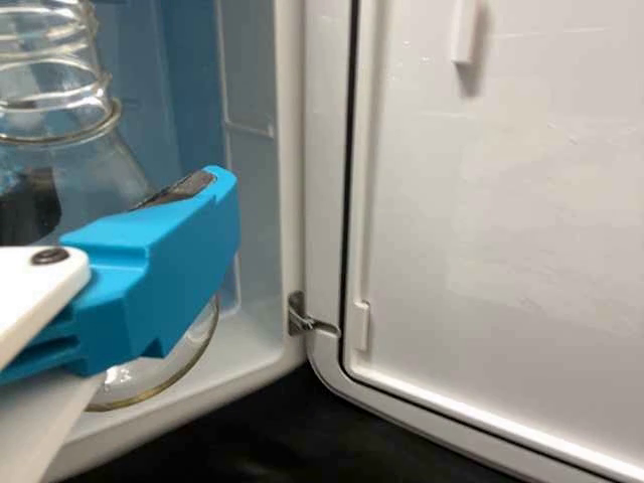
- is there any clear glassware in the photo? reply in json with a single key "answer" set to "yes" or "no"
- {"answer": "yes"}
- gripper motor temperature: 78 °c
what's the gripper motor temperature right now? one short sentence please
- the gripper motor is at 78 °c.
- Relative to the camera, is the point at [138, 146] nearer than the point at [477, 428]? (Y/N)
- N
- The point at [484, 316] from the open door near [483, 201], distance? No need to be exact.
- 6 cm
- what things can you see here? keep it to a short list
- glass flask, white door, hinge, blue gripper finger
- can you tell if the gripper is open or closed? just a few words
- can't tell, one finger visible
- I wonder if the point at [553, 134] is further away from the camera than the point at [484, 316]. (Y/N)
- N
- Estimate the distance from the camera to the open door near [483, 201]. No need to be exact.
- 22 cm
